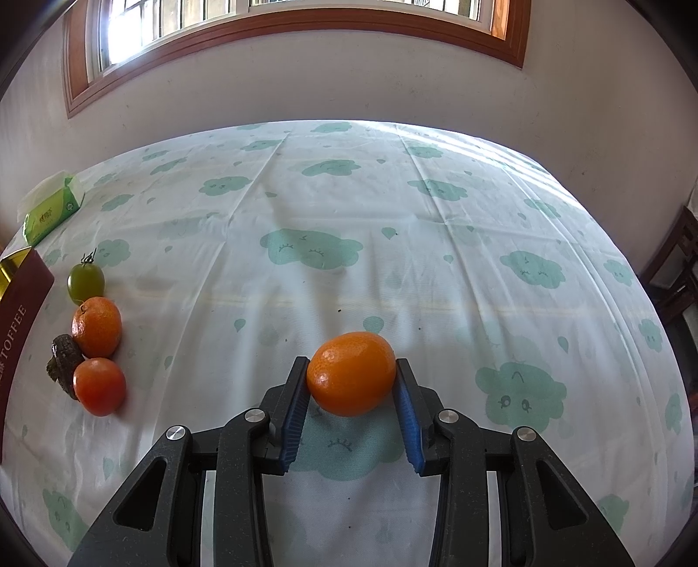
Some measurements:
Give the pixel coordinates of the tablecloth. 392,218
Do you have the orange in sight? Yes
